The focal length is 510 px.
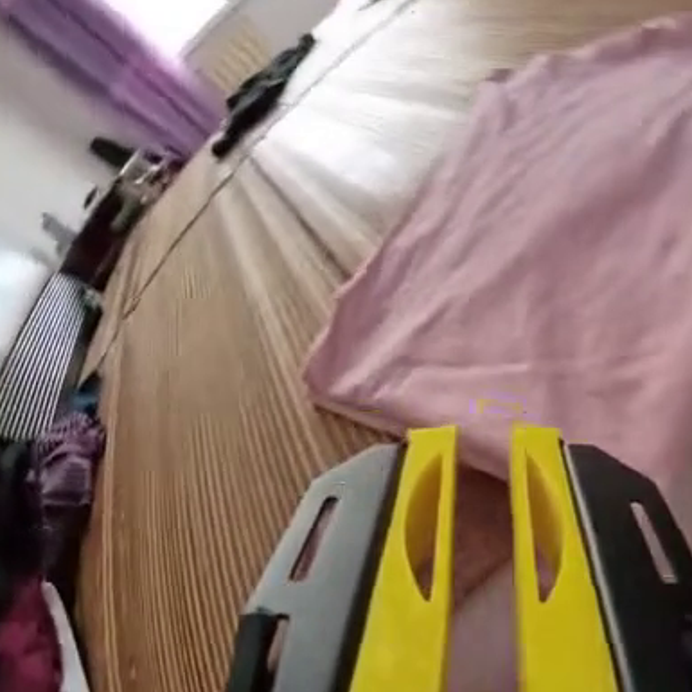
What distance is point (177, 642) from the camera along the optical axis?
1.749 ft

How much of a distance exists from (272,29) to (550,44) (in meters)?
4.81

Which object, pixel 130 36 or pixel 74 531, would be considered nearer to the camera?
pixel 74 531

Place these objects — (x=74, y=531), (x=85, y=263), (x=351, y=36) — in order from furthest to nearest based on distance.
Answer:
(x=85, y=263) → (x=351, y=36) → (x=74, y=531)

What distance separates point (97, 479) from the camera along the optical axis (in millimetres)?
1027

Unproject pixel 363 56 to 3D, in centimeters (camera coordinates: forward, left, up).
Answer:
(123.2, -1.1, 74.5)

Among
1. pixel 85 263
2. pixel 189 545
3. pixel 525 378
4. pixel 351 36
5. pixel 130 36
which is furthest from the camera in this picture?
pixel 130 36

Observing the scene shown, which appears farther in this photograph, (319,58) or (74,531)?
(319,58)

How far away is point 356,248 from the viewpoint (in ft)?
2.23

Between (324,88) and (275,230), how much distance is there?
59.5cm

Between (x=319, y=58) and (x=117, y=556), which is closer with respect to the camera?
(x=117, y=556)

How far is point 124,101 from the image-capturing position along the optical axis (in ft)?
14.47

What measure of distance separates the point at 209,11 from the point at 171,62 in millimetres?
646

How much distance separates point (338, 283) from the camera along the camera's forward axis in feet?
2.18

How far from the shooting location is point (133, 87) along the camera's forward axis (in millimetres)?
4393

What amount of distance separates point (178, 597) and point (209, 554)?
7.9cm

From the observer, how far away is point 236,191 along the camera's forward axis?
132.0 cm

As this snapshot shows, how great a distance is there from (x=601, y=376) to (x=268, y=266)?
2.167 feet

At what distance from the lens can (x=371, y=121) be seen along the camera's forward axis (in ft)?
3.00

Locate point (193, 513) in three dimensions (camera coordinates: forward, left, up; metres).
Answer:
(0.640, 0.207, -0.207)

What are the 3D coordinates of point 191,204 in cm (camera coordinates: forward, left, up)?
(169.7, 52.8, 47.8)

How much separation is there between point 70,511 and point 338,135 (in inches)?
35.98

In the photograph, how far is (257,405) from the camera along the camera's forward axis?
65.2cm
